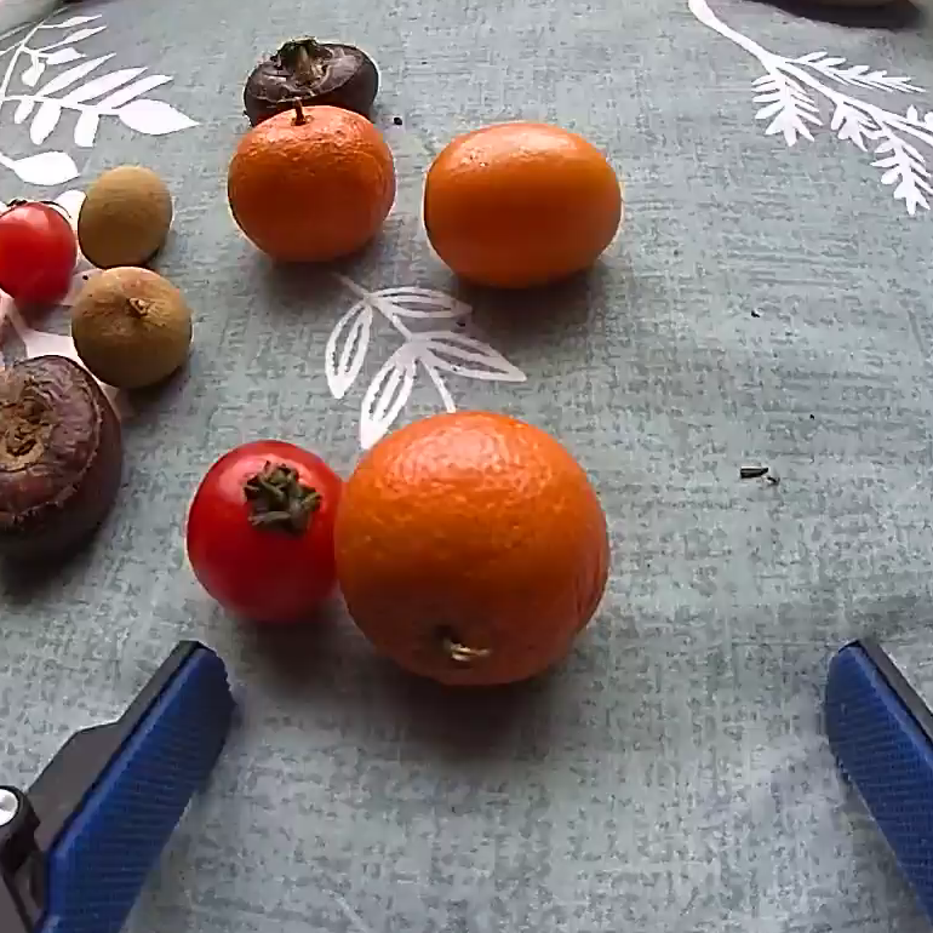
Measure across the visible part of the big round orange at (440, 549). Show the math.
Real size: about 3.6 cm
Endpoints: (336, 553), (607, 543)
Apparent size = sqrt((607 - 336)^2 + (553 - 543)^2) = 271 px
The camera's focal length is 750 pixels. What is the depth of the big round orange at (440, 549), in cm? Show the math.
Depth = focal length * real size / apparent size = 750 * 3.6 / 271 = 10.0 cm
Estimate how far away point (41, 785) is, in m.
0.069
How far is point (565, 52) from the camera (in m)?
0.226
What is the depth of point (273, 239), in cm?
16.0
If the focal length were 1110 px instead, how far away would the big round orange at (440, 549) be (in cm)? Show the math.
Depth = focal length * real size / apparent size = 1110 * 3.6 / 271 = 14.7 cm
